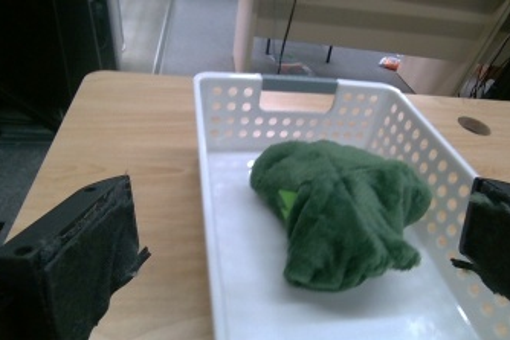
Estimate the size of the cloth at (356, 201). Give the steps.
Physical size ≈ 12.1 cm
Edges: (286, 225), (423, 180)
Size in pixels = √((423 - 286)² + (225 - 180)²) = 144 px
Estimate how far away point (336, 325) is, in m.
0.23
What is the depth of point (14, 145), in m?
1.21
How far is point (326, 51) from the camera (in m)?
2.35
